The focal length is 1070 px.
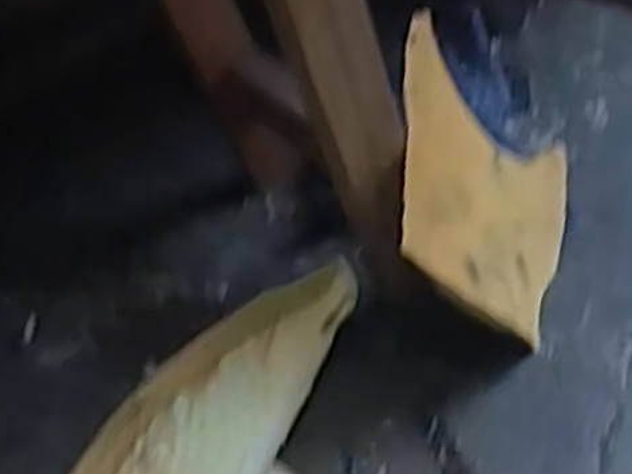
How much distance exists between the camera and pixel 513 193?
0.853 m

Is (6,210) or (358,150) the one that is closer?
(358,150)

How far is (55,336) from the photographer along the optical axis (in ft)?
2.862

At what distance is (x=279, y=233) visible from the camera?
954 millimetres

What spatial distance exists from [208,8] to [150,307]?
0.241 meters

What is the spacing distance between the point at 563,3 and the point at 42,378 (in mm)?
676

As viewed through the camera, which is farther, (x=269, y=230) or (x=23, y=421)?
(x=269, y=230)

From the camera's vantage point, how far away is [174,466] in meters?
0.727

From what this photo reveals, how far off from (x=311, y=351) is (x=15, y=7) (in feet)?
1.898

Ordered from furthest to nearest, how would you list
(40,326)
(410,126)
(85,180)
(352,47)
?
(85,180) → (40,326) → (410,126) → (352,47)

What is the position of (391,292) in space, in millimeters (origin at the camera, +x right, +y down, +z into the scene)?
(58, 42, 818)

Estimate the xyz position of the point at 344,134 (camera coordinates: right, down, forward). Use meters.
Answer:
(0.020, -0.068, 0.716)

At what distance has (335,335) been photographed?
31.56 inches

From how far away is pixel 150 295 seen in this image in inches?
35.39

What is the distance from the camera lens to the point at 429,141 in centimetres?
78.4

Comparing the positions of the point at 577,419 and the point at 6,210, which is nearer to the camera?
the point at 577,419

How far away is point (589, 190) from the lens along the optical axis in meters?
0.941

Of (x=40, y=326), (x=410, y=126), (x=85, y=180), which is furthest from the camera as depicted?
(x=85, y=180)

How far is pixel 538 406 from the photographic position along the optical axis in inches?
30.10

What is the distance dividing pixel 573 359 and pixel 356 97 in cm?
26.1

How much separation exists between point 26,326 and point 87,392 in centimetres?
8.5

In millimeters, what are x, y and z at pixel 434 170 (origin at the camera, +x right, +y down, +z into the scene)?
(86, -48, 777)

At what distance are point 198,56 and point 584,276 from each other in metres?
0.355
